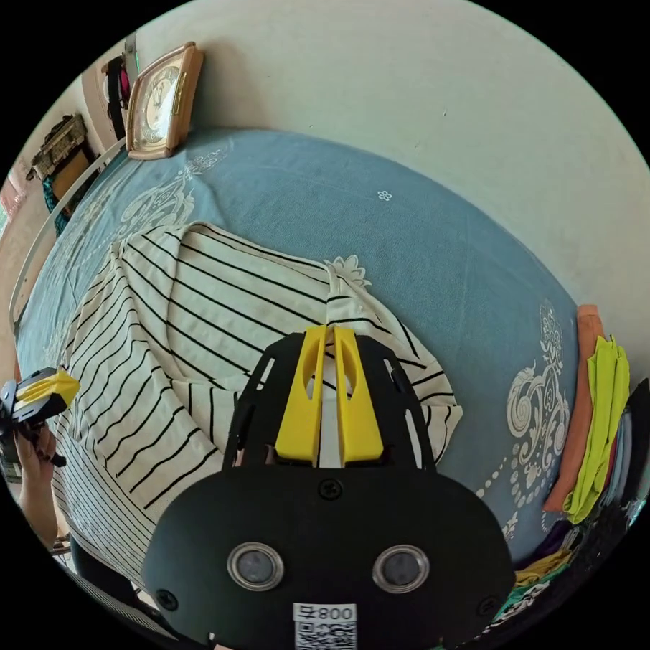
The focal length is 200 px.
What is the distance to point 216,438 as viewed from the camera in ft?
0.63

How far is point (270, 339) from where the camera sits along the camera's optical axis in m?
0.24

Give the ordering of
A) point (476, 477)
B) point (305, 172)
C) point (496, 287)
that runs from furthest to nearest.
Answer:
1. point (305, 172)
2. point (496, 287)
3. point (476, 477)

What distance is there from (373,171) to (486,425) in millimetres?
517

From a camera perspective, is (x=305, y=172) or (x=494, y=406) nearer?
(x=494, y=406)

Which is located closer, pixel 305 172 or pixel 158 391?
pixel 158 391

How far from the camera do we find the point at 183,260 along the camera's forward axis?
0.27 metres

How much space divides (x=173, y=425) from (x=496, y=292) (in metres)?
0.54

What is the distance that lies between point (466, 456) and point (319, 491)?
29.0cm

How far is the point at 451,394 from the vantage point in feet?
0.71

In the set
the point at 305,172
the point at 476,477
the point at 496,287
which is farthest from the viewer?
the point at 305,172

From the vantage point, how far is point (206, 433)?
0.635 ft

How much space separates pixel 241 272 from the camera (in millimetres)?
264

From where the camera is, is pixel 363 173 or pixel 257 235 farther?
pixel 363 173

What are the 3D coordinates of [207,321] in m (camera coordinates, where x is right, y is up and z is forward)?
(-0.158, 0.006, 0.245)

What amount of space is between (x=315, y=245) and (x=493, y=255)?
353mm

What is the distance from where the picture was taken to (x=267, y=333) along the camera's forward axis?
0.24 metres

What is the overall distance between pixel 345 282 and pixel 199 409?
24.5cm

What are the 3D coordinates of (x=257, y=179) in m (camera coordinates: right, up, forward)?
(-0.138, 0.295, 0.337)

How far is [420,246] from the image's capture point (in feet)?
0.97

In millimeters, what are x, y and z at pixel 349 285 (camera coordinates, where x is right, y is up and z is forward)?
(32, 54, 265)

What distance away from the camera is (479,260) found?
11.72 inches

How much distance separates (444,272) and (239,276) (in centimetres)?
31.1
